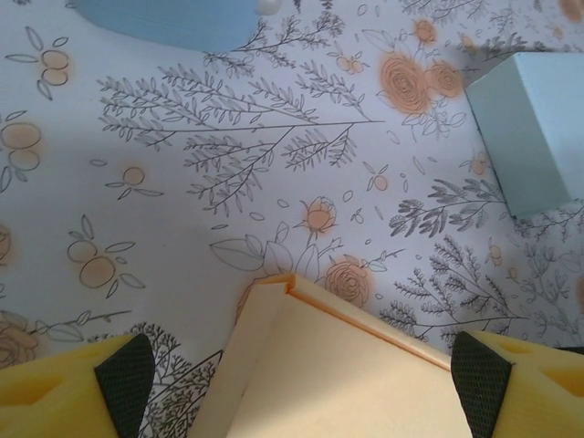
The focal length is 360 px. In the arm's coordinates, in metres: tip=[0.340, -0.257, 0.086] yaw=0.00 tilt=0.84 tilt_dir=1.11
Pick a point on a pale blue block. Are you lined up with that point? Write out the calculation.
Pale blue block: at (527, 100)
Going straight down, the gripper lands at: (264, 344)
Offset right in the picture ≈ 0.175 m
Offset up in the picture ≈ 0.139 m
Picture right, in the arm's axes = (cos(yaw), sin(yaw)) = (cos(0.00), sin(0.00)) = (1.000, 0.000)
Picture up, in the arm's axes = (-sin(yaw), cos(yaw)) = (0.000, 1.000)
Move = offset right * picture right + offset up * picture up = 0.175 * (1.000, 0.000) + 0.139 * (0.000, 1.000) = (0.175, 0.139) m
Target = tip + move = (0.340, -0.257) + (0.175, 0.139) = (0.515, -0.118) m
Distance to move = sqrt(0.175^2 + 0.139^2) = 0.223 m
Lined up (within 0.02 m)? 0.223 >= 0.02, so no
